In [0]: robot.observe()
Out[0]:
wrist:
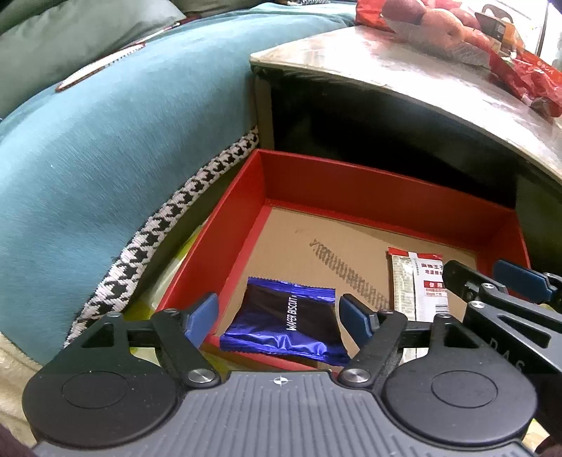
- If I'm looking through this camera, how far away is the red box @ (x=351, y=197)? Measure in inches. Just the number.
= 10.0
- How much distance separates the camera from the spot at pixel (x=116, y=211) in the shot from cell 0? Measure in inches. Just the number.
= 6.4
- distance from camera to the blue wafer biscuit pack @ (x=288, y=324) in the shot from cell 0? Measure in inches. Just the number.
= 6.3
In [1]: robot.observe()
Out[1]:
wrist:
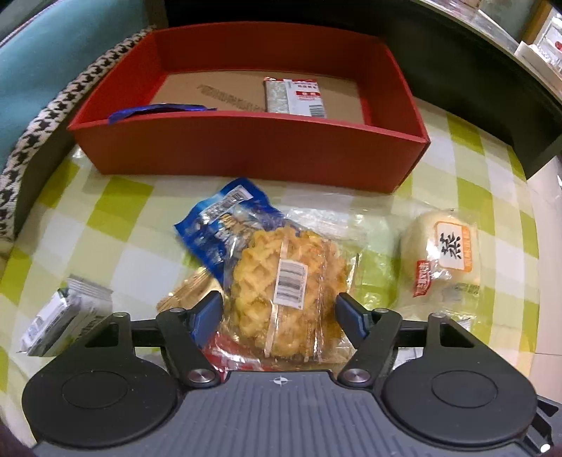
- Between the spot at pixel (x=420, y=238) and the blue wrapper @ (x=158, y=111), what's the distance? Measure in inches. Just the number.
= 8.1
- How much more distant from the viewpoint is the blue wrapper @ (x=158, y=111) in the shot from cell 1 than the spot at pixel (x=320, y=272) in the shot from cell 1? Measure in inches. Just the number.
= 1.3
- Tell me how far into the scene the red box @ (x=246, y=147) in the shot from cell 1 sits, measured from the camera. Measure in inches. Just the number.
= 6.9
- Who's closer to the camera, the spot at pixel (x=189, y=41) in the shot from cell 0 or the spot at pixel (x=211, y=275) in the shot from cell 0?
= spot at pixel (x=211, y=275) in the shot from cell 0
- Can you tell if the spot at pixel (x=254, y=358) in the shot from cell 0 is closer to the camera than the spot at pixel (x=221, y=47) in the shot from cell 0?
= yes
